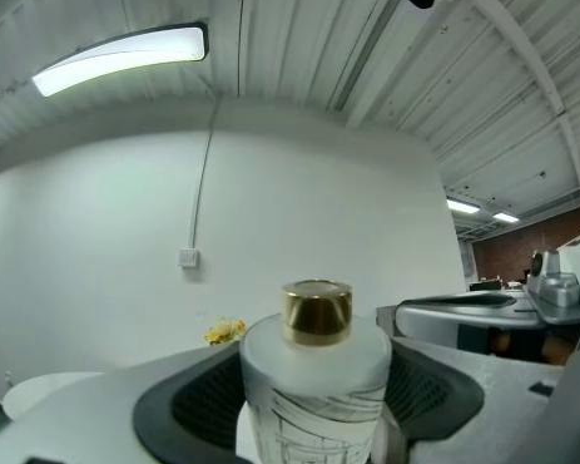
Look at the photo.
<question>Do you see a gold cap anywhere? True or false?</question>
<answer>True.</answer>
